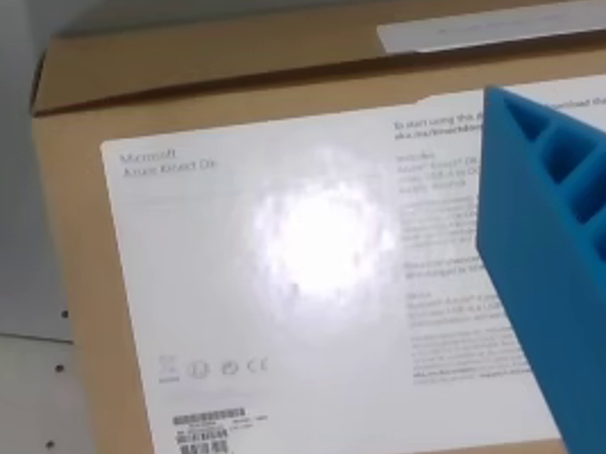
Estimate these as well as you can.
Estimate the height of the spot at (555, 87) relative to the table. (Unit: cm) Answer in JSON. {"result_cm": 6.3}
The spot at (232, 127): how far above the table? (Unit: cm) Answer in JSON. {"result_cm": 6.2}
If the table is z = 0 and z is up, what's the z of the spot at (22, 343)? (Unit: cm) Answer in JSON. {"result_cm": 0.0}
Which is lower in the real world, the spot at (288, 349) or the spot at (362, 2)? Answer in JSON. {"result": "spot at (362, 2)"}
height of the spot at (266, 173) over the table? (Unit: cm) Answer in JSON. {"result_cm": 6.2}
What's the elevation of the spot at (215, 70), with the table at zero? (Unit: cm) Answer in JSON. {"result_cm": 5.2}
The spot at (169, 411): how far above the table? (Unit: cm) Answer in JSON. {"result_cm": 6.5}
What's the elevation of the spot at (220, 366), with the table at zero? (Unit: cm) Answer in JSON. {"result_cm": 6.4}
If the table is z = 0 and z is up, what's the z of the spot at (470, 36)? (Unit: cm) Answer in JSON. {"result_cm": 5.4}
